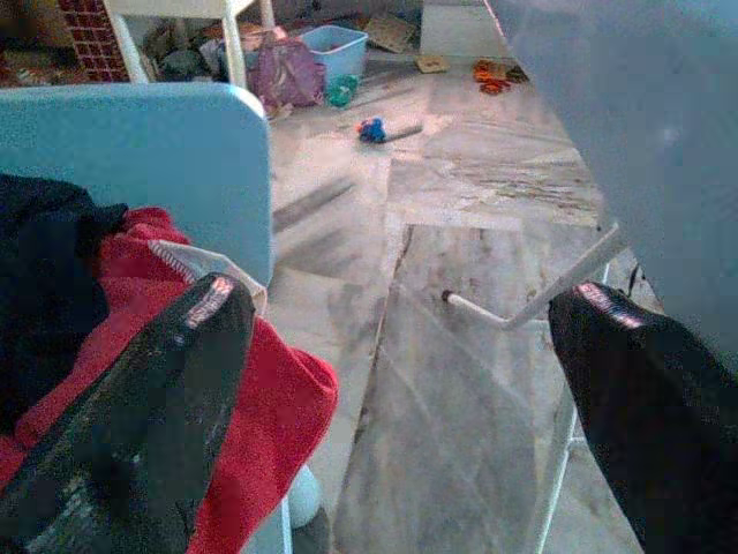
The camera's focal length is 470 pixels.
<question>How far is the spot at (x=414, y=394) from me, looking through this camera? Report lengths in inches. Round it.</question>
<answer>~35 in</answer>
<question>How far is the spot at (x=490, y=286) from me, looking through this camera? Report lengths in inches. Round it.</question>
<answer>~42 in</answer>
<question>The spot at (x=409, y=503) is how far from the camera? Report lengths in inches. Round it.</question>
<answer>~29 in</answer>
